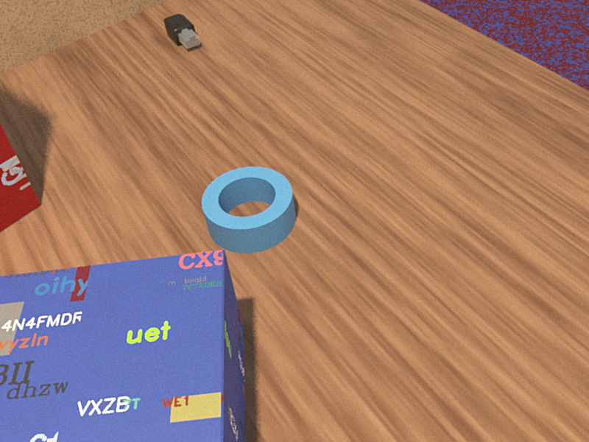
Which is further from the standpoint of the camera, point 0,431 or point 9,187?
point 9,187

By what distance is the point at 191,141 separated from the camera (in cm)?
43.6

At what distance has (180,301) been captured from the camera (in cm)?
26.7

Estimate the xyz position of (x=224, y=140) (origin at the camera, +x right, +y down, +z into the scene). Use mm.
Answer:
(-46, -53, 434)

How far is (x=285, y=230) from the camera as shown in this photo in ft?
1.189

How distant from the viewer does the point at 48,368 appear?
250 millimetres

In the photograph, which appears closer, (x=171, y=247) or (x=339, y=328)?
(x=339, y=328)

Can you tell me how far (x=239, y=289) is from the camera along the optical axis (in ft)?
1.126

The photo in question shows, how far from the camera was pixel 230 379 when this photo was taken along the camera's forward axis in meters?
0.257

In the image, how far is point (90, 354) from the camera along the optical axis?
253 millimetres

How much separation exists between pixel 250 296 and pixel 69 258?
110 mm

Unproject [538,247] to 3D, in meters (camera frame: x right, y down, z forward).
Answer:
(0.127, 0.014, 0.344)

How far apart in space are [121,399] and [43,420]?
2.8cm

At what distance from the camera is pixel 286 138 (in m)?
0.429

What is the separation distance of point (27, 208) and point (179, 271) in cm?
16.7

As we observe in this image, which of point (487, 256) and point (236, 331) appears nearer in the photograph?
point (236, 331)

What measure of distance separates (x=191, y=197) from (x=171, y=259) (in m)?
0.118

